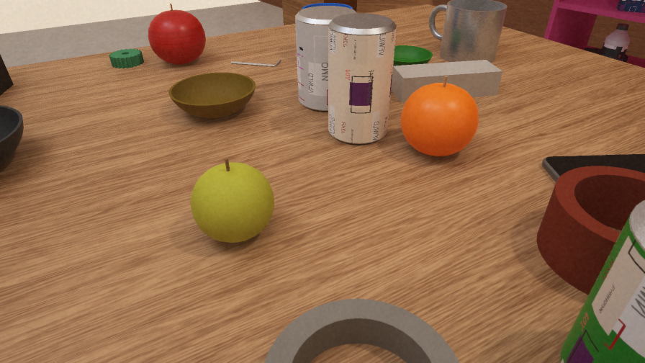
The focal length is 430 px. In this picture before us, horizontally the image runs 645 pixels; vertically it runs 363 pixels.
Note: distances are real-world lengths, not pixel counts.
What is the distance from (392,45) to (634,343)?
1.014 feet

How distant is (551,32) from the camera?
1.345 meters

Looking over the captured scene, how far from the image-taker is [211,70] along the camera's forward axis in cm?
64.8

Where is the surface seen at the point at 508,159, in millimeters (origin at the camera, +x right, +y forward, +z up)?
(189, 434, 22)

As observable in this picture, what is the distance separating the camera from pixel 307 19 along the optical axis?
0.470m

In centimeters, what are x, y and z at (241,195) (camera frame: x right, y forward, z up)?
(-5.7, 30.3, -1.0)

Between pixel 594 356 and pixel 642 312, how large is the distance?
4.3cm

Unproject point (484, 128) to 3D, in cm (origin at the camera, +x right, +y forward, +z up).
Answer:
(18.5, 48.9, 6.1)

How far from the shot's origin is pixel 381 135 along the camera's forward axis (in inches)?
18.13

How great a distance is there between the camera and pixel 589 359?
0.214 metres

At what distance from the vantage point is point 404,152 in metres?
0.447

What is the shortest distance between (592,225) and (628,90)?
1.346 feet

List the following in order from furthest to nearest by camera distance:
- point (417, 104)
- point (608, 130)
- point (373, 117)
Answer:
point (608, 130)
point (373, 117)
point (417, 104)

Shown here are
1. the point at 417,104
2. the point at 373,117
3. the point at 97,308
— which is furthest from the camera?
the point at 373,117

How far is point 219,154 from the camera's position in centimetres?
44.6

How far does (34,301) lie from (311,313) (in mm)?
192

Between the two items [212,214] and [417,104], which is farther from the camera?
[417,104]

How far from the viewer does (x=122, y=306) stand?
11.24 inches

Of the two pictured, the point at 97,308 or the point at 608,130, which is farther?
the point at 608,130

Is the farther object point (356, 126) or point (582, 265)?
point (356, 126)

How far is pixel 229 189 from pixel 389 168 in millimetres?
180

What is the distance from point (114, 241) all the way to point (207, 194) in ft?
0.321

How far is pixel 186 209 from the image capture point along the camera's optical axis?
1.214 feet
